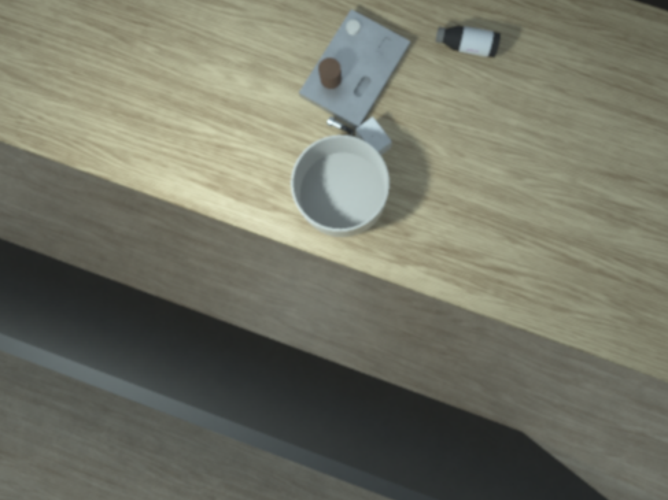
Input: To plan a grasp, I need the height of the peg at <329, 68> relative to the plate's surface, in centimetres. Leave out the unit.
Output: 5
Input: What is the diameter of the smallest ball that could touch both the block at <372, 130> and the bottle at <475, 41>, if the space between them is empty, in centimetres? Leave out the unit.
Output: 20
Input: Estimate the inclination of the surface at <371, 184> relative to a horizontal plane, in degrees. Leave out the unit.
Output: 0
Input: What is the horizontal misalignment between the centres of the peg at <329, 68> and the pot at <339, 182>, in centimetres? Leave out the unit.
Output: 23
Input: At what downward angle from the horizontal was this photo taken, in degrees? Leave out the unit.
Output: 83
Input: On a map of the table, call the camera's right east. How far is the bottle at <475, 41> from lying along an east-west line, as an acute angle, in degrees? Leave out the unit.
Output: 11
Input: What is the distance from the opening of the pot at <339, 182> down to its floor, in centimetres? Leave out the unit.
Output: 10
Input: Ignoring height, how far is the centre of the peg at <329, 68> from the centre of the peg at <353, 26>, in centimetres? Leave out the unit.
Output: 11
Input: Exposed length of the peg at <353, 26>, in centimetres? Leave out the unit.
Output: 1
